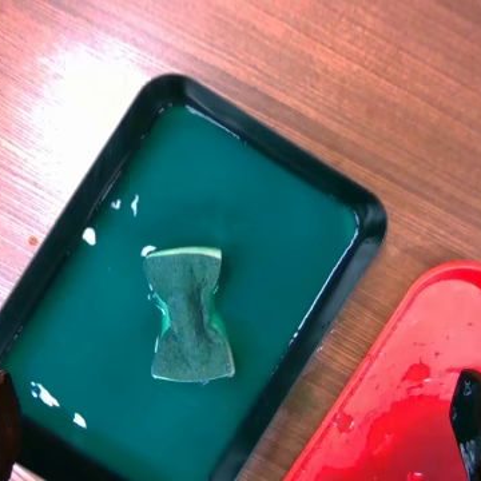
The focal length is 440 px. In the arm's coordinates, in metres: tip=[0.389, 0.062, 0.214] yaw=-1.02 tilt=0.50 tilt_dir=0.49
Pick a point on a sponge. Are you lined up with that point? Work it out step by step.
Sponge: pixel (193, 358)
Spot straight below the gripper: (226, 300)
Error right in the picture ≈ -0.022 m
Error up in the picture ≈ -0.038 m
Picture right, in the arm's axes = (cos(yaw), sin(yaw)) = (cos(-1.02), sin(-1.02)) = (0.523, -0.852)
Picture up, in the arm's axes = (-sin(yaw), cos(yaw)) = (0.852, 0.523)
Move = error right × picture right + error up × picture up = -0.022 × (0.523, -0.852) + (-0.038) × (0.852, 0.523) = (-0.044, -0.001) m
Goal = tip + move = (0.389, 0.062) + (-0.044, -0.001) = (0.345, 0.061) m
Length of the move = √((-0.044)² + (-0.001)²) = 0.044 m
Lined up (within 0.02 m)? 0.044 ≥ 0.02, so no
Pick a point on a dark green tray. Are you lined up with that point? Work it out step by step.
Dark green tray: pixel (199, 181)
Spot straight below the gripper: (226, 300)
Error right in the picture ≈ -0.020 m
Error up in the picture ≈ 0.088 m
Picture right, in the arm's axes = (cos(yaw), sin(yaw)) = (cos(-1.02), sin(-1.02)) = (0.523, -0.852)
Picture up, in the arm's axes = (-sin(yaw), cos(yaw)) = (0.852, 0.523)
Move = error right × picture right + error up × picture up = -0.020 × (0.523, -0.852) + 0.088 × (0.852, 0.523) = (0.065, 0.063) m
Goal = tip + move = (0.389, 0.062) + (0.065, 0.063) = (0.454, 0.125) m
Length of the move = √(0.065² + 0.063²) = 0.091 m
Lined up (within 0.02 m)? 0.091 ≥ 0.02, so no
